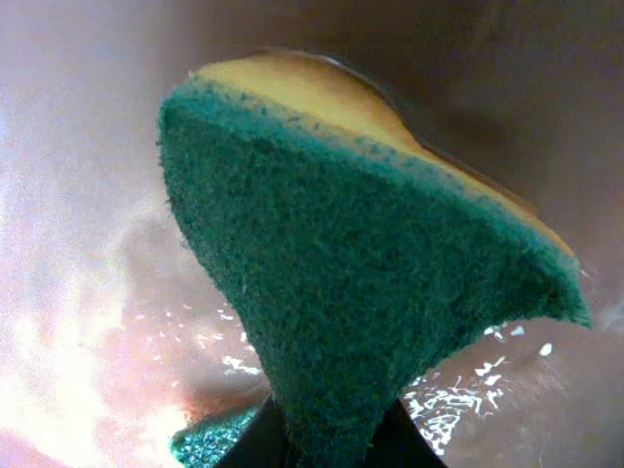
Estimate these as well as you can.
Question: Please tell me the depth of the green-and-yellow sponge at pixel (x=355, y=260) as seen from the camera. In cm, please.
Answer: 6.1 cm

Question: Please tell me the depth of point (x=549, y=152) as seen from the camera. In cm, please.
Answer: 7.4 cm

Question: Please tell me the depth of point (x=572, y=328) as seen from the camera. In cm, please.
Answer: 8.9 cm

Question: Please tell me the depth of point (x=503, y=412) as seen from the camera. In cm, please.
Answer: 10.3 cm

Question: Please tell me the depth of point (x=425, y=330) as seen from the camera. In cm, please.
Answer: 6.4 cm

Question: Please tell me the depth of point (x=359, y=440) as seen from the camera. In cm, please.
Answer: 6.9 cm

